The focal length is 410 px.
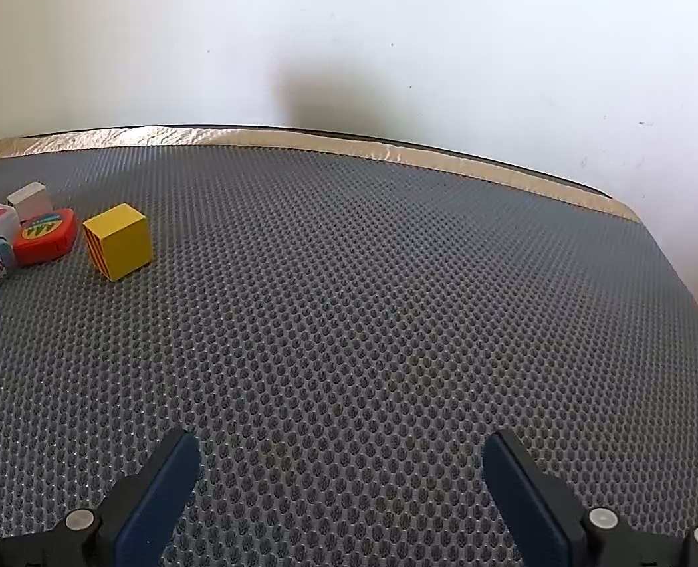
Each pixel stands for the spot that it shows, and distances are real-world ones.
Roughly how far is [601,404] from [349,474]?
0.458 feet

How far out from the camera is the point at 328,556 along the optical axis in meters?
0.12

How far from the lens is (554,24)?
302 millimetres

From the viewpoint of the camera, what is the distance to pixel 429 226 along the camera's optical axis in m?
0.29

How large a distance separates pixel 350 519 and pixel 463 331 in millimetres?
116

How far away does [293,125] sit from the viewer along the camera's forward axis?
42.0cm

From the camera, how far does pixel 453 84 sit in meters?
0.37

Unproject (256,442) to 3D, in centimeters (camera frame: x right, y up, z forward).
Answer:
(-3.7, -6.3, 15.1)

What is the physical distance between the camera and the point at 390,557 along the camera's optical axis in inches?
4.74

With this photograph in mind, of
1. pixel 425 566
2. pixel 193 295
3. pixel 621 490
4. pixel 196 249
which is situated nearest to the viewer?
pixel 425 566

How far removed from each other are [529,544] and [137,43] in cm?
53.0

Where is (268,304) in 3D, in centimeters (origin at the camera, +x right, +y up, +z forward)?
(-4.2, -1.1, 21.1)

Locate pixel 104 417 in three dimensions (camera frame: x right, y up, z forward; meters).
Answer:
(-0.107, -0.056, 0.149)

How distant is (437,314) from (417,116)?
260 mm

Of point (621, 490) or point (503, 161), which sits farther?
point (503, 161)

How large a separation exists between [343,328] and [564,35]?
1.178 feet

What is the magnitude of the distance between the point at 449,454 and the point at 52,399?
0.18m

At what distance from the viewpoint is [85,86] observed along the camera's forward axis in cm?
40.1

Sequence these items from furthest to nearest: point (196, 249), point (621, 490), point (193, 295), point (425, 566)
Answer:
point (196, 249) > point (193, 295) > point (621, 490) > point (425, 566)

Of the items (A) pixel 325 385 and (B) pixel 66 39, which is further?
(B) pixel 66 39

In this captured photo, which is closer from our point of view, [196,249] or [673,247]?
[196,249]

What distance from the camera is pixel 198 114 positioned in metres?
0.42

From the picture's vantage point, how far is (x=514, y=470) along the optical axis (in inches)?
3.41
